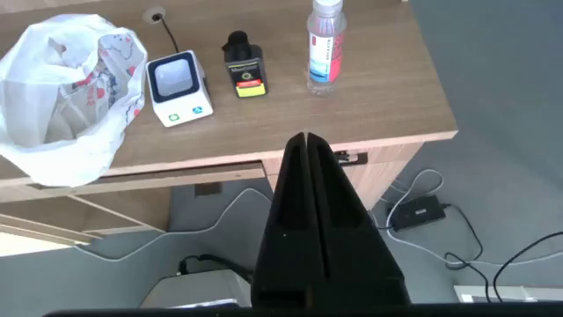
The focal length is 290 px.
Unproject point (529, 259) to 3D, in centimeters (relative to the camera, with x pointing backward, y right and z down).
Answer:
(-109.6, 96.1, 39.2)

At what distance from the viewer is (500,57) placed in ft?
4.966

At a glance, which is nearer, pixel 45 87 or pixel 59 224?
pixel 45 87

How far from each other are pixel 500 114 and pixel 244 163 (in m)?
1.396

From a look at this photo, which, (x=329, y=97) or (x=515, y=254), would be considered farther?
(x=515, y=254)

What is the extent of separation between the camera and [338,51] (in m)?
0.454

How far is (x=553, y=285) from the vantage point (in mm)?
1057

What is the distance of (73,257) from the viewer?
3.910 feet

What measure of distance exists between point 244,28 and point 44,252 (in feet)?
4.232

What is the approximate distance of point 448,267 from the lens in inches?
44.10

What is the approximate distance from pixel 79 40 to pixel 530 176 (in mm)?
1678

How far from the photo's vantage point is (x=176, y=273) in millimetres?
1134

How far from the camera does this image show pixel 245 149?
0.518 metres

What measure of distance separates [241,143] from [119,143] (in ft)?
0.748

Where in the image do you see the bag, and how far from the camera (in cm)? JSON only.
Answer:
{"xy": [67, 88], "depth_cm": 61.2}

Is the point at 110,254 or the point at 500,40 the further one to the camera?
the point at 500,40

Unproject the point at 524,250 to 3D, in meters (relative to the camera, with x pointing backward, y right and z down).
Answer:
(-1.104, 0.951, 0.360)

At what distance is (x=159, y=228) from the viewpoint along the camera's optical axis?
1.162 meters
